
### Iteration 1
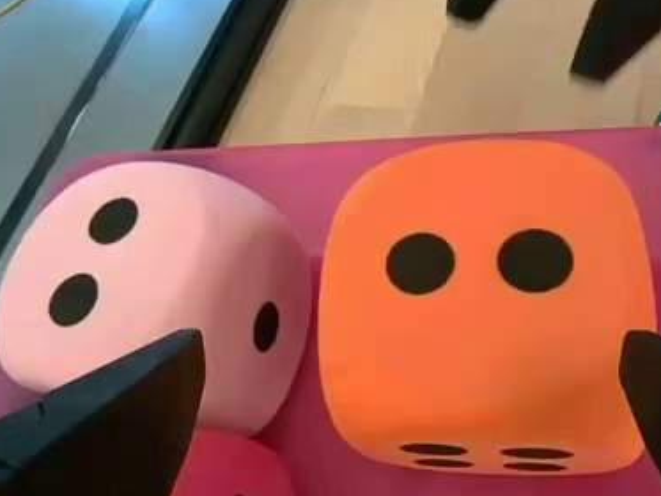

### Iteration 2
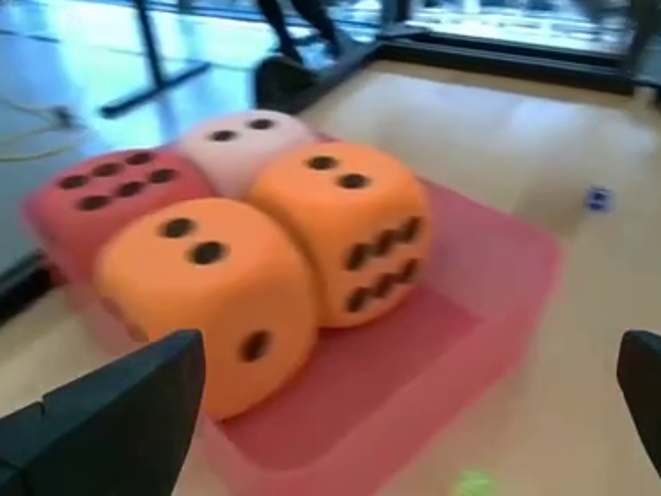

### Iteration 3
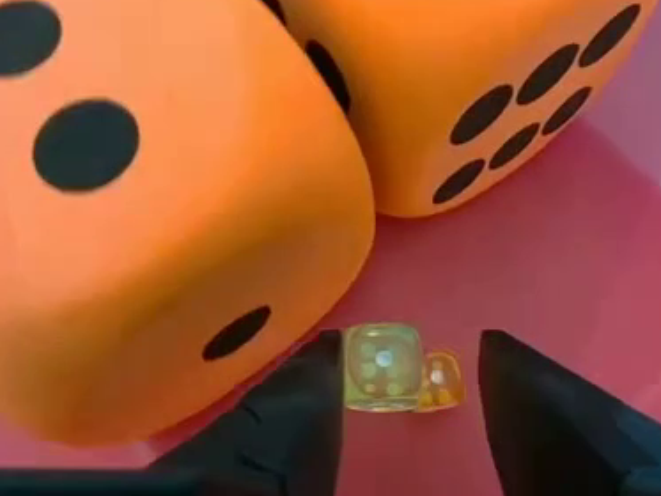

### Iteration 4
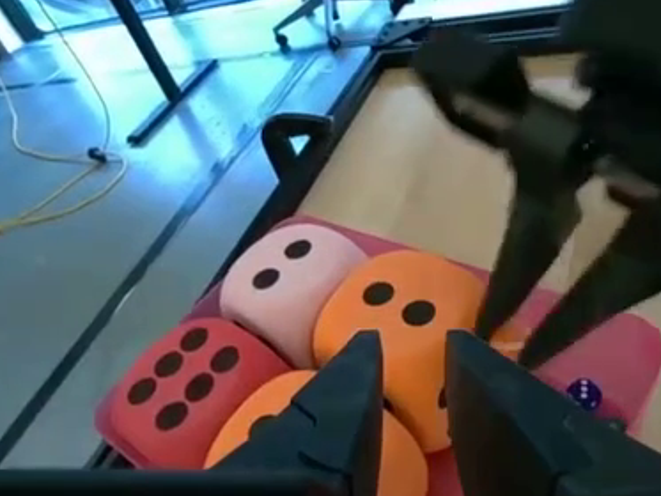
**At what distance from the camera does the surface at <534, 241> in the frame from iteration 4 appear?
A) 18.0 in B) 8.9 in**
B

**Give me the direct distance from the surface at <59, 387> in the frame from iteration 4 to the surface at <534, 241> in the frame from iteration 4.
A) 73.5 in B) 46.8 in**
A

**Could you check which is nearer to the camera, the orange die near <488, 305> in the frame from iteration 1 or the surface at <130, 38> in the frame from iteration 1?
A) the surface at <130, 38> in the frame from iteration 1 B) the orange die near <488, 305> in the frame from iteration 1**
B

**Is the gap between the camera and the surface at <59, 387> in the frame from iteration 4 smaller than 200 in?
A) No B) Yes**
B

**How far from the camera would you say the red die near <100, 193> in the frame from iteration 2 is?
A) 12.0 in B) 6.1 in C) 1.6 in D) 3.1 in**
A

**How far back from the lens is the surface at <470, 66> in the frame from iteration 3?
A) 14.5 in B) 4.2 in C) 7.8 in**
B

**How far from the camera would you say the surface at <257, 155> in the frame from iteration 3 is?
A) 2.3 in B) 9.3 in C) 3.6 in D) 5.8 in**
C

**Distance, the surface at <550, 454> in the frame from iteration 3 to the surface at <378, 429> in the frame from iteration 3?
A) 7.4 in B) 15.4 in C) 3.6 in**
C

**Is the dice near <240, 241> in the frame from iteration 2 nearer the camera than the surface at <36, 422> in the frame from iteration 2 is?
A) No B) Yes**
A

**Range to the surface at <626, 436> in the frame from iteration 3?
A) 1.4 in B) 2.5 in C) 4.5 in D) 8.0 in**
B

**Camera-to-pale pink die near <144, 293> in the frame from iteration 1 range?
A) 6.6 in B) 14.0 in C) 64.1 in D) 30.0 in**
A

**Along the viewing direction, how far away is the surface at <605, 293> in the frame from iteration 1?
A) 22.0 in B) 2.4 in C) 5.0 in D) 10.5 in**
C

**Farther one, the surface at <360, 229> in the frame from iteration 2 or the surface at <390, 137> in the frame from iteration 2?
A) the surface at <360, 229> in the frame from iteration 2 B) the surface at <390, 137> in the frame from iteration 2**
B

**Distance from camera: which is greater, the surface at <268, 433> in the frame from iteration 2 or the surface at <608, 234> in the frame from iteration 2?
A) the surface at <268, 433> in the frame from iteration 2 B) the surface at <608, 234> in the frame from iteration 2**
B

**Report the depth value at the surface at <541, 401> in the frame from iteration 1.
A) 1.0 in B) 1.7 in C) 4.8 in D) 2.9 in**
C

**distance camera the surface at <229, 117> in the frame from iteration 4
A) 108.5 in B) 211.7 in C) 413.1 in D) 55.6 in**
A

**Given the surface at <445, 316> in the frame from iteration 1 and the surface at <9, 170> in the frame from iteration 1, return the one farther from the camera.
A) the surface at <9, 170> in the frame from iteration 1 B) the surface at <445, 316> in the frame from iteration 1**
A

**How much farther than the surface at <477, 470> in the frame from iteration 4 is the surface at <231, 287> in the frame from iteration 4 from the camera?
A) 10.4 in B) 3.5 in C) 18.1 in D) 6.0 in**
A

